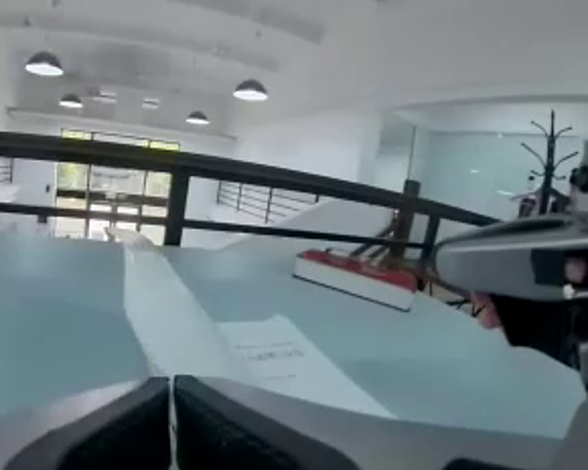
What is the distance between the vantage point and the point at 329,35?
4761 millimetres

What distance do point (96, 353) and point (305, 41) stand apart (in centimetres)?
572.0

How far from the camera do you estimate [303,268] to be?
748 millimetres

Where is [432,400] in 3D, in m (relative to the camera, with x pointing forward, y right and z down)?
(0.367, 0.181, 0.196)

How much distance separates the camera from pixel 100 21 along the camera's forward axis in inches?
139.08

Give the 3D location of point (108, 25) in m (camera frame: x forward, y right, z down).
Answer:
(3.639, -2.648, -3.449)

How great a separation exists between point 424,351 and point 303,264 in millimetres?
335

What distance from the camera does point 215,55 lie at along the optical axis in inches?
193.39

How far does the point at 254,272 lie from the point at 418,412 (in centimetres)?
46.3

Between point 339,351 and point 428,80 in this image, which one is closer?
point 339,351

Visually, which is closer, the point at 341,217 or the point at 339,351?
the point at 339,351

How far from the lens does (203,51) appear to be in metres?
4.721

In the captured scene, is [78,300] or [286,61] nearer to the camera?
[78,300]

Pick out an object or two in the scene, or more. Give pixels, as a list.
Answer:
- thin sheet [167,323]

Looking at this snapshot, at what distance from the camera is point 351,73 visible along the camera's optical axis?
4458 millimetres

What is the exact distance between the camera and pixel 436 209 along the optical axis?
5.489 feet

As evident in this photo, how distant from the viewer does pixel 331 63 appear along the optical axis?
4765 mm

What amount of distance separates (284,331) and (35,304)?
1.136 ft
